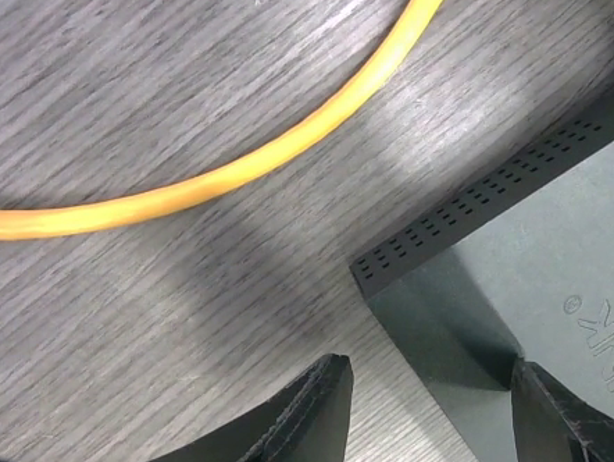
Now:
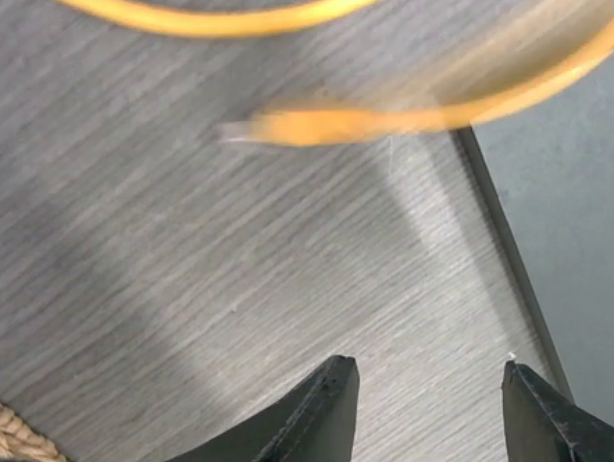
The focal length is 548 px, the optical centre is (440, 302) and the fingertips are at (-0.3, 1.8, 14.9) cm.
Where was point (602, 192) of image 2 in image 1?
[546, 342]
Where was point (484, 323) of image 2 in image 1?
out of view
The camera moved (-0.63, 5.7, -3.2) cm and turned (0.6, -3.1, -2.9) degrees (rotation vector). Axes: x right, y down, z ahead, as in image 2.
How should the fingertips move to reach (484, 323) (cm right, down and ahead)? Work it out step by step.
Same point in image 1: out of view, so can't triangulate
Estimated depth: about 22.1 cm
Right of the camera = (x - centre x) * depth / focal length = (484 - 440) * 22.1 / 548 = 1.8 cm
Down from the camera = (y - centre y) * depth / focal length = (323 - 302) * 22.1 / 548 = 0.8 cm
From the fingertips = (right, down, depth) - fingertips = (1.8, 0.8, 22.1) - (-0.3, 1.8, 14.9) = (2.1, -1.0, 7.2) cm
Is that point where the fingertips would close? no
